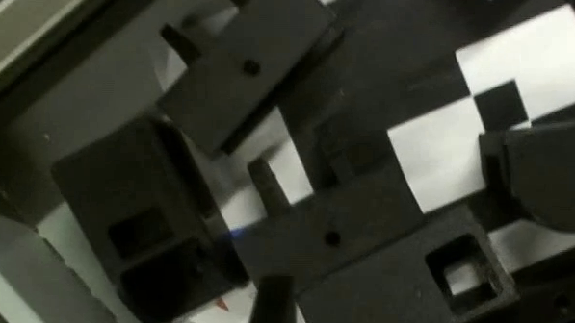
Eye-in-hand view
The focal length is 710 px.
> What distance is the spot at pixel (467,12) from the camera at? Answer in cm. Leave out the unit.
31.6
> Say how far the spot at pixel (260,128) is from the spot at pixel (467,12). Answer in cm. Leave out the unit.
10.7
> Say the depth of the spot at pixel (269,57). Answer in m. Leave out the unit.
0.287
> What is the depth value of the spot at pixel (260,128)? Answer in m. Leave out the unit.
0.326
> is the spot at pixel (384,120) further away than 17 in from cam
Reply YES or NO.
NO
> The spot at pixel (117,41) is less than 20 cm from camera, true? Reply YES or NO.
NO
